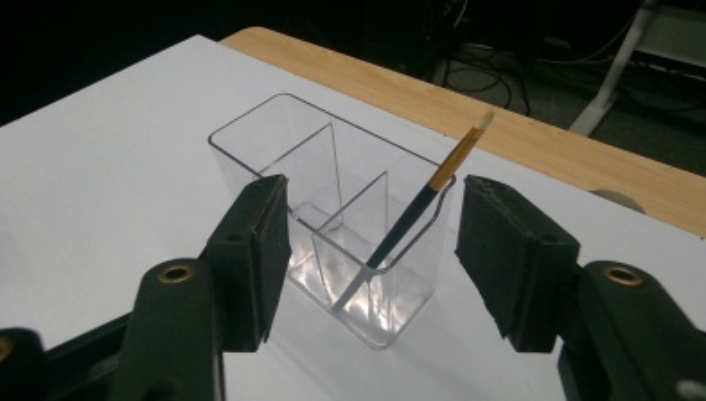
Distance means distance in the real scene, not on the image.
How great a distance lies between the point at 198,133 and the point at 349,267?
11.06 inches

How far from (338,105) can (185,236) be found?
20.7cm

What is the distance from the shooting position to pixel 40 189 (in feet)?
1.149

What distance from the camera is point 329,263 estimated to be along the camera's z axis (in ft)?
0.648

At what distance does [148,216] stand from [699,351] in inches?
13.54

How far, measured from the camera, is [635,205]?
1.065 ft

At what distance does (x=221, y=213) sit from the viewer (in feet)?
1.044

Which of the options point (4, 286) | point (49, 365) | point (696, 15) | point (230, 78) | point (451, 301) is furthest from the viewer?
point (696, 15)

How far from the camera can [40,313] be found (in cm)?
26.4

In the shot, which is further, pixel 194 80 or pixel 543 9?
pixel 543 9

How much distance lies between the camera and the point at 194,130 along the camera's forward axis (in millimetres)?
400

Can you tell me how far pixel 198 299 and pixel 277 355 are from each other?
191mm

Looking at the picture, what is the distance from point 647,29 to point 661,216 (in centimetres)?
128.5

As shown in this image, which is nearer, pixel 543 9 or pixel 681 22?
pixel 681 22

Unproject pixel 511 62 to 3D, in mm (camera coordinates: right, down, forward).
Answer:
(721, -632, 1786)

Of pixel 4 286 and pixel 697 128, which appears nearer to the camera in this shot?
pixel 4 286

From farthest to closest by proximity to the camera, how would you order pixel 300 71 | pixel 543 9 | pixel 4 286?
pixel 543 9 → pixel 300 71 → pixel 4 286

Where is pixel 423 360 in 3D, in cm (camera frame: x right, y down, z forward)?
(4.1, 9.3, 22.9)

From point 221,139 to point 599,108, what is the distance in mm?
1598

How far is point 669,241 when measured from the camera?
27.4cm

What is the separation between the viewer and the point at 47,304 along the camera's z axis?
0.881 ft

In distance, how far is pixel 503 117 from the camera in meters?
0.416

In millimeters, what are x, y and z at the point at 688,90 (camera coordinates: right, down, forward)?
(1330, -434, 1563)
